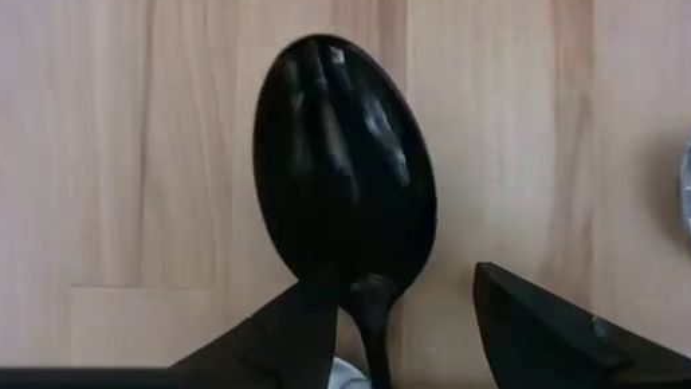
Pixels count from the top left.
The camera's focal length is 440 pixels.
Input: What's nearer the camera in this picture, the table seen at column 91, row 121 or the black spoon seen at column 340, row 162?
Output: The black spoon is nearer the lens.
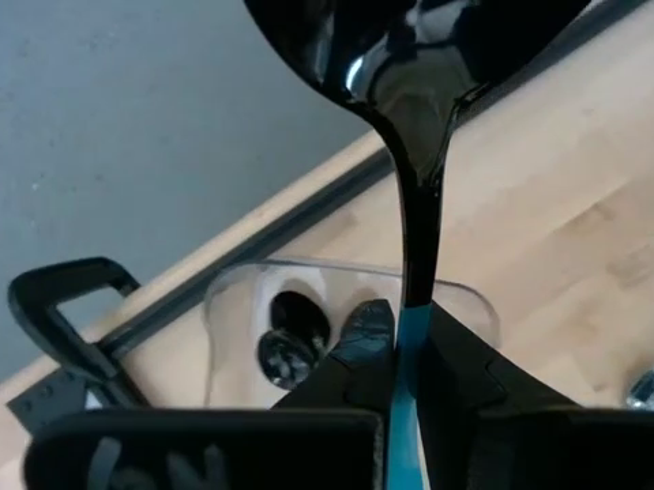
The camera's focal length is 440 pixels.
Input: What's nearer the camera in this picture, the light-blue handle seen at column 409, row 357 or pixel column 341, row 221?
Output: The light-blue handle seen at column 409, row 357 is nearer the lens.
